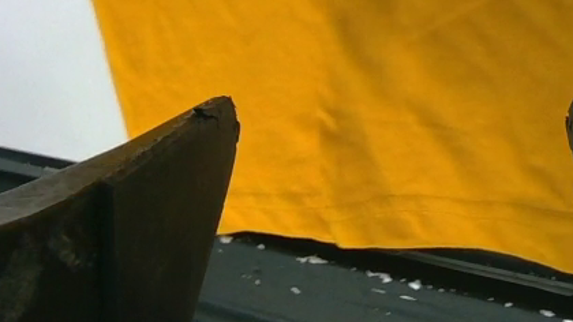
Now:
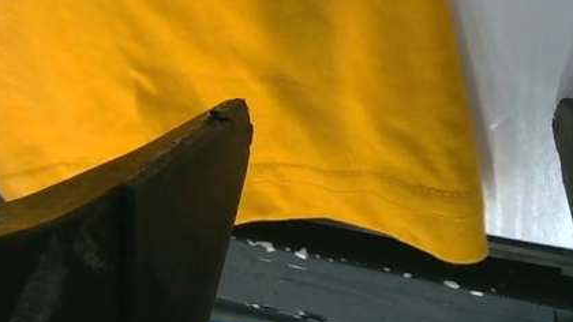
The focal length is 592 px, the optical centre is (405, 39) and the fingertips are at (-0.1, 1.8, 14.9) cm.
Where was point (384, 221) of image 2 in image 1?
[510, 243]
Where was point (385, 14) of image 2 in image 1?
[538, 77]
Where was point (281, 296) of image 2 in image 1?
out of view
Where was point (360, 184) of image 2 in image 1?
[495, 212]
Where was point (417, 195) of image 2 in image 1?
[547, 218]
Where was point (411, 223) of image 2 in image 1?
[538, 241]
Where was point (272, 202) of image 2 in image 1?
[410, 229]
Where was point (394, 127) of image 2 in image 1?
[533, 164]
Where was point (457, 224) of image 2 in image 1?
out of view
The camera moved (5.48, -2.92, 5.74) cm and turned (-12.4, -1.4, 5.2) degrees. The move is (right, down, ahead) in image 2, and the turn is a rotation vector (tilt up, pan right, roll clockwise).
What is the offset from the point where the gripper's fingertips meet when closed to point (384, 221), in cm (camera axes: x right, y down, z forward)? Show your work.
Same point in image 1: (510, 243)
Lens distortion: small
Without the rotation = (510, 243) rotated by (12.4, 1.4, -5.2) degrees = (531, 98)
Shift in x = 531 − 384 = 147 px
Pixels from centre = 531 − 405 = 126 px
Depth = (focal length × move right − pixels from centre × move ahead) / shift = (592 × 5.48 − 126 × 5.74) / 147 = (3244.16 − 723.24) / 147 = 2520.92 / 147 = 17.1 cm
Right of the camera = (x − centre x) × depth / focal length = (384 − 405) × 17.1 / 592 = -0.6 cm
Down from the camera = (y − centre y) × depth / focal length = (221 − 39) × 17.1 / 592 = 5.3 cm
From the fingertips = (right, down, depth) − fingertips = (-0.6, 5.3, 17.1) − (-0.1, 1.8, 14.9) = (-0.5, 3.5, 2.2) cm
Is that point where the fingertips would close? no
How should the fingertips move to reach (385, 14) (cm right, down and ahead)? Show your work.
Same point in image 1: (538, 77)
Lens distortion: small
Without the rotation = (538, 77) rotated by (12.4, 1.4, -5.2) degrees = (552, -65)
Shift in x = 552 − 385 = 167 px
Pixels from centre = 552 − 405 = 147 px
Depth = (focal length × move right − pixels from centre × move ahead) / shift = (592 × 5.48 − 147 × 5.74) / 167 = (3244.16 − 843.78) / 167 = 2400.38 / 167 = 14.4 cm
Right of the camera = (x − centre x) × depth / focal length = (385 − 405) × 14.4 / 592 = -0.5 cm
Down from the camera = (y − centre y) × depth / focal length = (14 − 39) × 14.4 / 592 = -0.6 cm
From the fingertips = (right, down, depth) − fingertips = (-0.5, -0.6, 14.4) − (-0.1, 1.8, 14.9) = (-0.4, -2.4, -0.5) cm
Is that point where the fingertips would close? no
